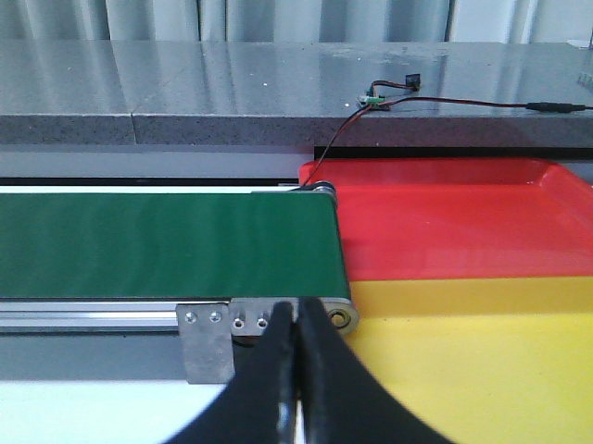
To center on the red tray located at 419,217, the arm must translate right.
To center the yellow tray located at 486,358 on the tool axis, the gripper moves 13.4 centimetres right and 14.4 centimetres down.
The forward offset of the red tray located at 419,217 from the gripper's fingertips along the gripper's axis is 38.0 centimetres.
With the gripper as reference, the green conveyor belt located at 99,245 sits to the left.
